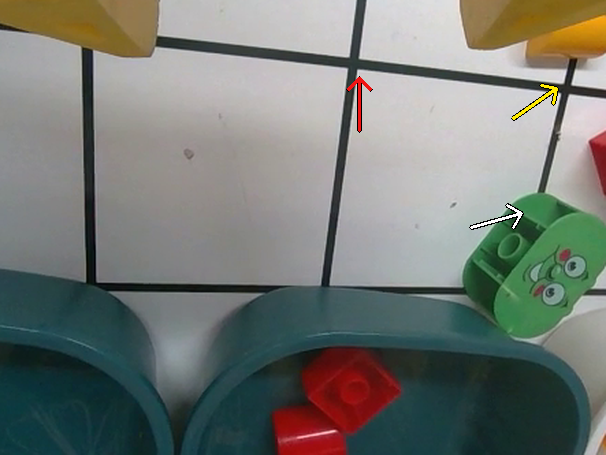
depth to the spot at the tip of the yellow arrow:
23.4 centimetres.
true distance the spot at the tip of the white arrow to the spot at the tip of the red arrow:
9.6 centimetres.
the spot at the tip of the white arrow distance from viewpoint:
23.9 centimetres.
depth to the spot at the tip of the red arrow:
21.7 centimetres.
